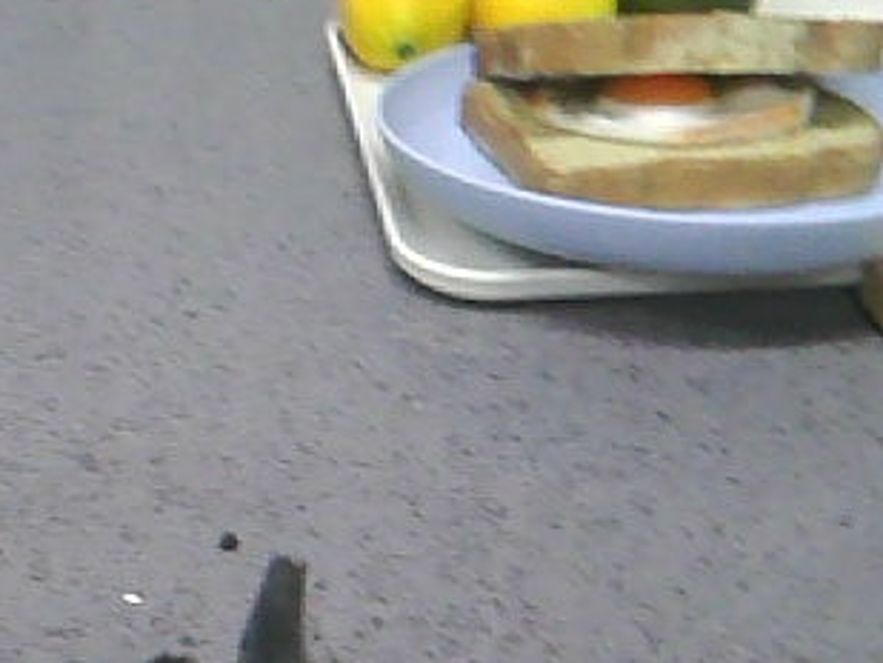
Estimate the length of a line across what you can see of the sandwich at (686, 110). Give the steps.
Physical span ≈ 15.2 cm
Edge pixels: (461, 110), (864, 110)
Span in the image = 864 - 461 = 403 px
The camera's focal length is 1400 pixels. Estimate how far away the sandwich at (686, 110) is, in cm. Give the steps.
Distance = focal length × physical span / span in the image = 1400 × 15.2 / 403 = 52.8 cm
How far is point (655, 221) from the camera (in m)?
0.43
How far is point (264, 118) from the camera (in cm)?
62.6
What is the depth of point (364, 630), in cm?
35.9
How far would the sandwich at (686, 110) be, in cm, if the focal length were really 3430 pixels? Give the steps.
Distance = focal length × physical span / span in the image = 3430 × 15.2 / 403 = 129.4 cm
